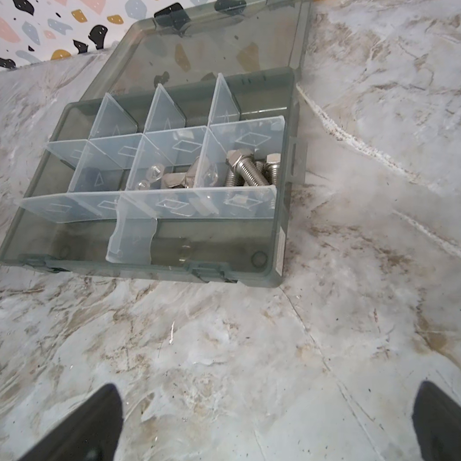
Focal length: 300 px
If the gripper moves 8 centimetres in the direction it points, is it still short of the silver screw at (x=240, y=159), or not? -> yes
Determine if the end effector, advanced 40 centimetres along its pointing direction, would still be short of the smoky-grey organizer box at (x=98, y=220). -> no
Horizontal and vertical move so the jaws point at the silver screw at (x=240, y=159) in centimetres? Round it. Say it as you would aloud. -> left by three centimetres, up by two centimetres
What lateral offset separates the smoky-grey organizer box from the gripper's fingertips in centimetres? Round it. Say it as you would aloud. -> left by twenty centimetres
